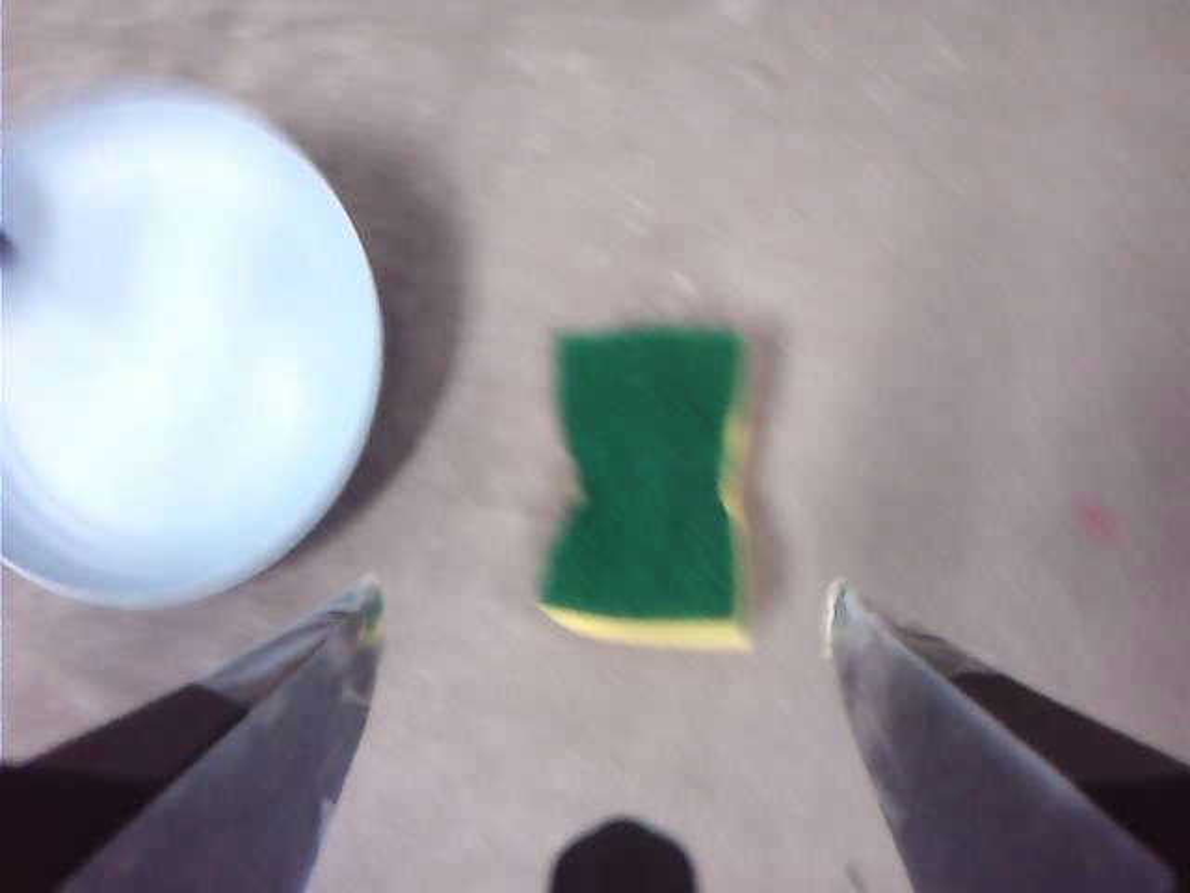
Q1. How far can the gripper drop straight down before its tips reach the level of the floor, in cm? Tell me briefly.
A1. The tips are 15.8 cm up.

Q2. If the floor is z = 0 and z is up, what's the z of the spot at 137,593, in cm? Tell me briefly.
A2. It's 3.5 cm up.

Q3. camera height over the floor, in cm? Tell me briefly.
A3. The camera is at 28.9 cm.

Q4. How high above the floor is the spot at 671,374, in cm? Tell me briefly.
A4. It's 3.2 cm up.

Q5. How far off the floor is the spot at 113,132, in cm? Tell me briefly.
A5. It's 3.7 cm up.

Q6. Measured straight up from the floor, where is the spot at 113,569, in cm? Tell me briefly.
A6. Its height is 2.3 cm.

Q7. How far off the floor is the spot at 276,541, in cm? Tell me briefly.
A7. Its height is 2.0 cm.

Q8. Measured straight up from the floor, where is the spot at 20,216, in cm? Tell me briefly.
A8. Its height is 3.1 cm.

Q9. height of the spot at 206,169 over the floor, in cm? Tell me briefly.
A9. Its height is 1.9 cm.

